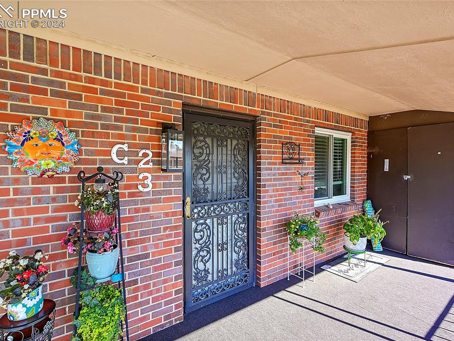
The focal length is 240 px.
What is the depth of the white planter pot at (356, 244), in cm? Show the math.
Edge pixels: (343, 243), (366, 243)
Actual size ≈ 35.5 cm
Size in pixels = 366 − 343 = 23 px
Depth = focal length × actual size ÷ size in pixels = 240 × 35.5 ÷ 23 = 370.4 cm
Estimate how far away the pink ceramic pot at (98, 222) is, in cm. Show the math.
Edge pixels: (85, 222), (114, 220)
Actual size ≈ 21.3 cm
Size in pixels = √((114 − 85)² + (222 − 220)²) = 29 px
Depth = focal length × actual size ÷ size in pixels = 240 × 21.3 ÷ 29 = 176.3 cm
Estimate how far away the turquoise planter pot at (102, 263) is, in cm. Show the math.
Edge pixels: (85, 255), (119, 255)
Actual size ≈ 24.5 cm
Size in pixels = 119 − 85 = 34 px
Depth = focal length × actual size ÷ size in pixels = 240 × 24.5 ÷ 34 = 172.9 cm
